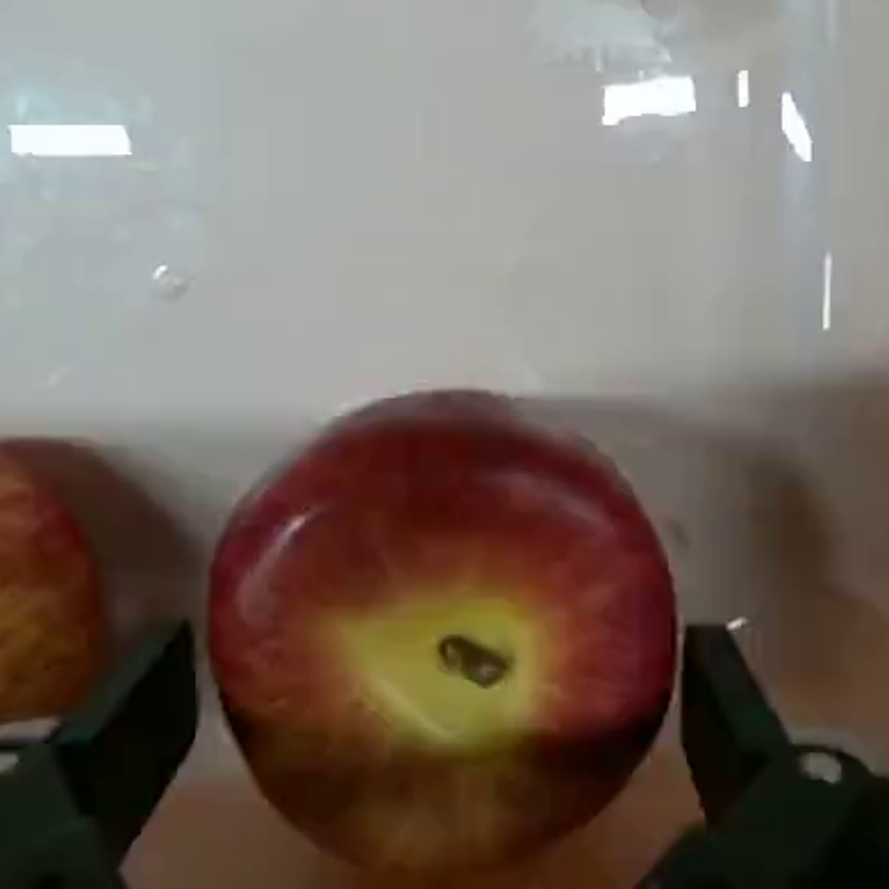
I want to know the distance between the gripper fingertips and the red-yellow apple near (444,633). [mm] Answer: 42 mm
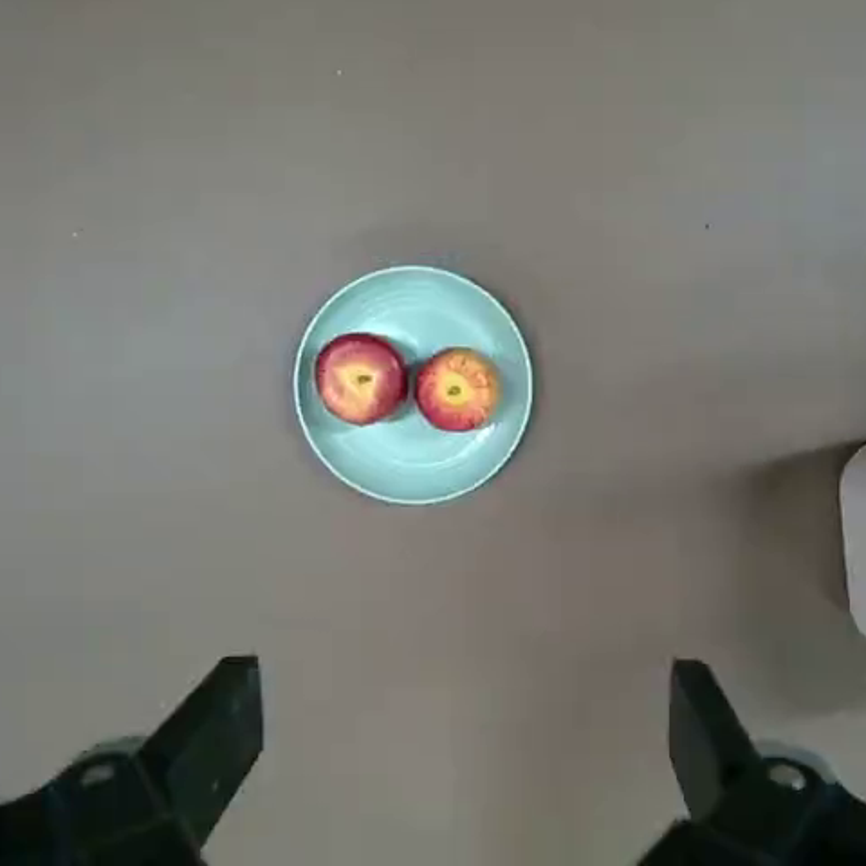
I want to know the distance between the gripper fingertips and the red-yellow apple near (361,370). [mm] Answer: 406 mm
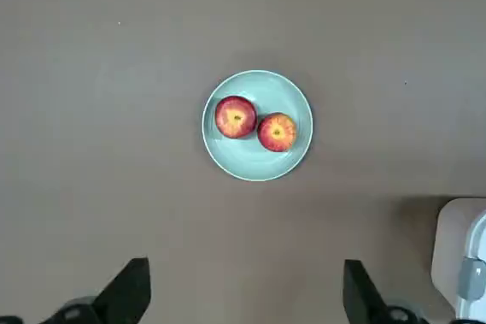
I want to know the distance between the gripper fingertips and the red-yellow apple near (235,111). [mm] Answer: 409 mm
